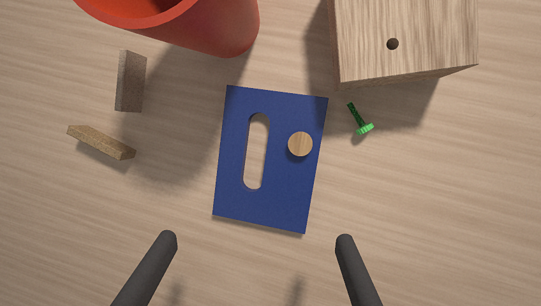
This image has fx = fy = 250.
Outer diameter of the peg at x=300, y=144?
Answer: 0.020 m
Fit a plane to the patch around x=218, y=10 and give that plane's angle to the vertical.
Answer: 7°
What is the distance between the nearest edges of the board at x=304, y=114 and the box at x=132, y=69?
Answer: 0.085 m
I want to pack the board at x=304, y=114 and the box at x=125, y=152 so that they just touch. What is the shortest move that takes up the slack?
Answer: 0.089 m
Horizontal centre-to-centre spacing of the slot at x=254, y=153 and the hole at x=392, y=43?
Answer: 0.125 m
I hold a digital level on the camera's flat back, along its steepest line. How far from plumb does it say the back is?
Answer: 78°
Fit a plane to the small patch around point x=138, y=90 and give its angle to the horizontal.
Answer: 90°
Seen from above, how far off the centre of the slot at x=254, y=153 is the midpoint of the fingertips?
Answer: 0.049 m
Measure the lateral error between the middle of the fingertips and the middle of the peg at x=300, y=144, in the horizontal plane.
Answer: 0.059 m
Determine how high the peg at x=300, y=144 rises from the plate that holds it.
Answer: 0.008 m
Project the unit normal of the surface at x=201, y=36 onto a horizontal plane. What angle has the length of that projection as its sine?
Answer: 83°
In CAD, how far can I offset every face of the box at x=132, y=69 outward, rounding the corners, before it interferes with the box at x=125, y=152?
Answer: 0.036 m
